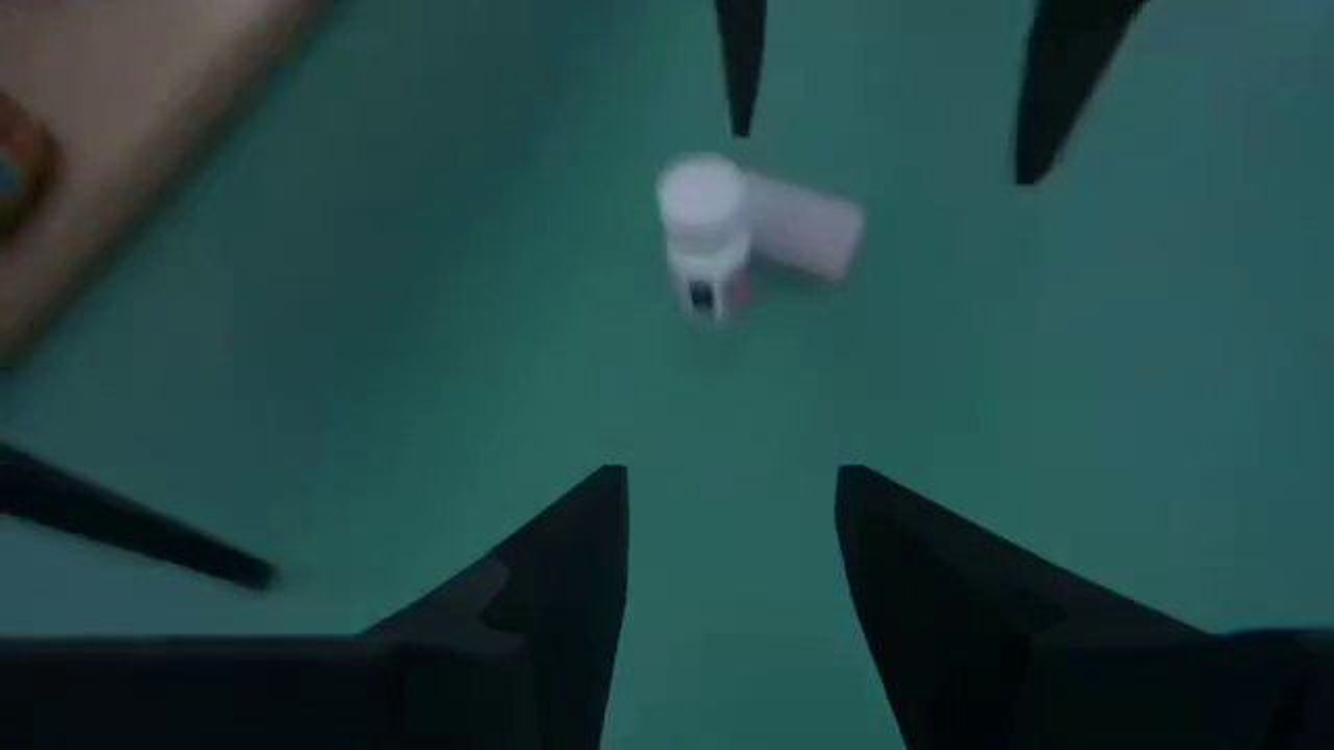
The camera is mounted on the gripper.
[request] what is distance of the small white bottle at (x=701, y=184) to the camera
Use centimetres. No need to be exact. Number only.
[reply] 26
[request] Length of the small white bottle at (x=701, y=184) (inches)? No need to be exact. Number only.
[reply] 3
